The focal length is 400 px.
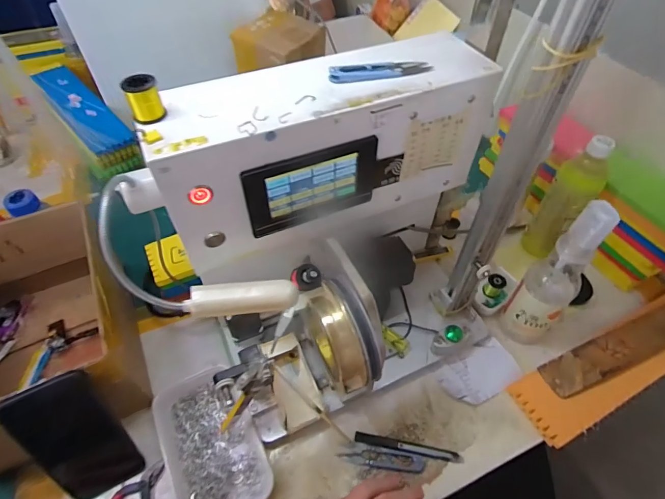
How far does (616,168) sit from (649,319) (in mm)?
237

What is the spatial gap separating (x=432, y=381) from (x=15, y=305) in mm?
643

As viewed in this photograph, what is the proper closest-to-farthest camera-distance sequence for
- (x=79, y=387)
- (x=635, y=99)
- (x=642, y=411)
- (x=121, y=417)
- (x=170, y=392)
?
1. (x=79, y=387)
2. (x=121, y=417)
3. (x=170, y=392)
4. (x=635, y=99)
5. (x=642, y=411)

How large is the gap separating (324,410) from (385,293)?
0.19 meters

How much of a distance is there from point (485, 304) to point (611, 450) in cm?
61.3

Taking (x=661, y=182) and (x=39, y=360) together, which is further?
(x=661, y=182)

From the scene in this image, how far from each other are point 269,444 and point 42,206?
1.686ft

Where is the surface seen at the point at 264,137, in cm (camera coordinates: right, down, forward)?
(-5.6, -9.3, 33.1)

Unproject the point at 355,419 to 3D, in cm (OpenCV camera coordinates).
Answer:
(2.9, 21.4, 50.1)

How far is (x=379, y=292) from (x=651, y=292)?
43.7 cm

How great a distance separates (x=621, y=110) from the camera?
0.61 meters

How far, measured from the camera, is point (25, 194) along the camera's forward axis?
60.4cm

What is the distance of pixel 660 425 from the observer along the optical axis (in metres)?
0.78

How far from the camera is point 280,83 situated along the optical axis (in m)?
0.37

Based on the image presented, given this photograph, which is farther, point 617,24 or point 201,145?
point 617,24

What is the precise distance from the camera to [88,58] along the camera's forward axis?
30.14 inches

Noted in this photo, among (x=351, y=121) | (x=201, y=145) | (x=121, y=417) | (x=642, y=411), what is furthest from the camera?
(x=642, y=411)

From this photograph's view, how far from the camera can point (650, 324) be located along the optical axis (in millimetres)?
551

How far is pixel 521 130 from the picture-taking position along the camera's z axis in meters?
0.35

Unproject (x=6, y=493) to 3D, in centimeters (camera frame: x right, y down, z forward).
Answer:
(-36.3, 27.1, 44.3)

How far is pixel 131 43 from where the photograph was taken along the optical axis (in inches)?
29.42

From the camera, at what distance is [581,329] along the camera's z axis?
58.1cm

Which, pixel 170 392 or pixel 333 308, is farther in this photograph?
pixel 170 392
